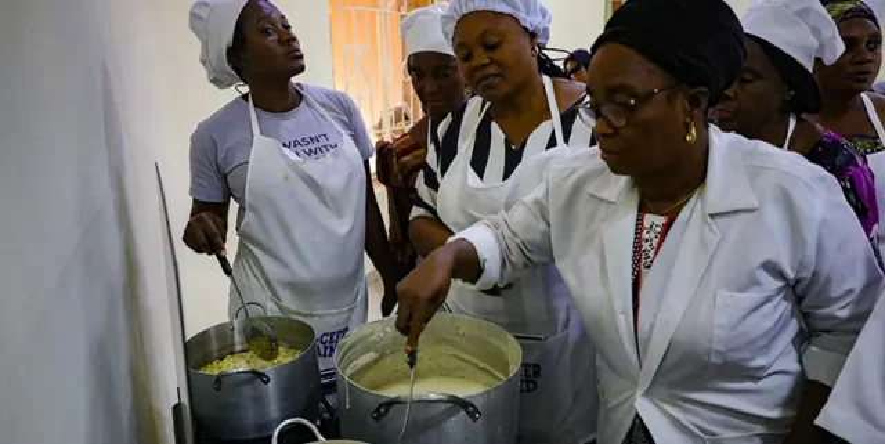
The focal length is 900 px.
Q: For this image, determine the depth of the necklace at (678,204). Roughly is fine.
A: About 1.4 meters.
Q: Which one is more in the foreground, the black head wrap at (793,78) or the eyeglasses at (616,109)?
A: The eyeglasses.
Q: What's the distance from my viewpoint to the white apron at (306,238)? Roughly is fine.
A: About 1.9 meters.
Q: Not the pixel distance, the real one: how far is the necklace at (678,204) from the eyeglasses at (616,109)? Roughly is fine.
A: About 0.2 meters.
